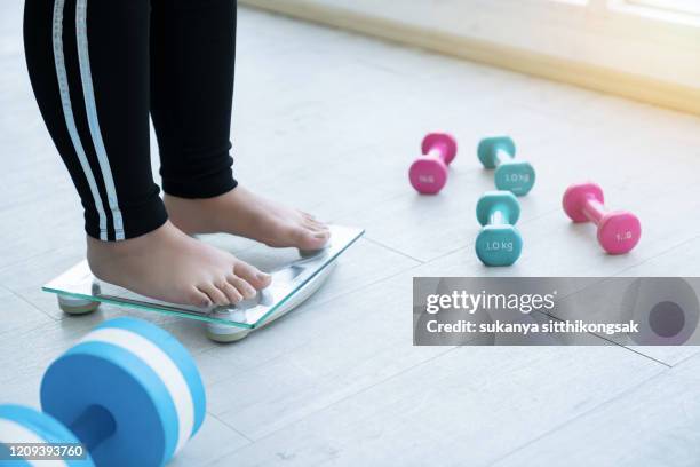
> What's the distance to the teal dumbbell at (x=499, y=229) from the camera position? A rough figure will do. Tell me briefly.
2.2 meters, roughly.
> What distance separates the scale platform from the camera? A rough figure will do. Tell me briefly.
It's 2.0 meters away.
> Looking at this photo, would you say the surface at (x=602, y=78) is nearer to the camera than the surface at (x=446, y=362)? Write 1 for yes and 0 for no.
0
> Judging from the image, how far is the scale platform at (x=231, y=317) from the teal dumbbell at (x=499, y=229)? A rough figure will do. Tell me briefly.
I'd say 0.4 meters.
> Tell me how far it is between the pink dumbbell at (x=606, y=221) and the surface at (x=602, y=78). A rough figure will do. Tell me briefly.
I'd say 0.8 meters.
